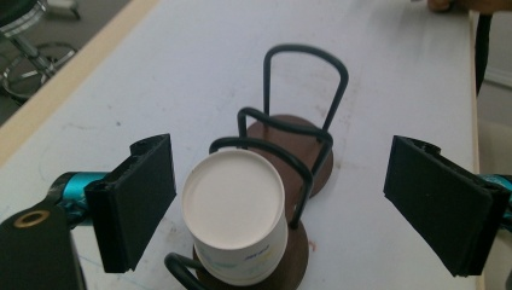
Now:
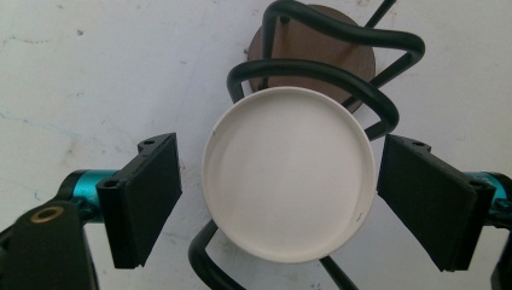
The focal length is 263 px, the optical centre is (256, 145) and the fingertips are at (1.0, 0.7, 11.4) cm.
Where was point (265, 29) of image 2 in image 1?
[239, 124]
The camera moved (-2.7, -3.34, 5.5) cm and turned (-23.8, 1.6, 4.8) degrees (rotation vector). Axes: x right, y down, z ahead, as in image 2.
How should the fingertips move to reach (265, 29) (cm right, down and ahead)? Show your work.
Match in image 1: (239, 124)
Lens distortion: small
Corrected for the turn = (239, 124) rotated by (23.8, -1.6, -4.8) degrees = (222, 5)
Parallax in x = 222 - 265 = -43 px
Pixels from centre = 222 - 256 = -34 px
Depth = (focal length × move right - pixels from centre × move ahead) / parallax = (263 × (-2.7) - (-34) × 5.5) / (-43) = (-710.1 - (-187)) / (-43) = -523.1 / (-43) = 12.2 cm
Right of the camera = (x - centre x) × depth / focal length = (265 - 256) × 12.2 / 263 = 0.4 cm
Down from the camera = (y - centre y) × depth / focal length = (29 - 145) × 12.2 / 263 = -5.4 cm
From the fingertips = (right, down, depth) - fingertips = (0.4, -5.4, 12.2) - (1.0, 0.7, 11.4) = (-0.6, -6.1, 0.8) cm
If I closed now, would that point be between the fingertips? no
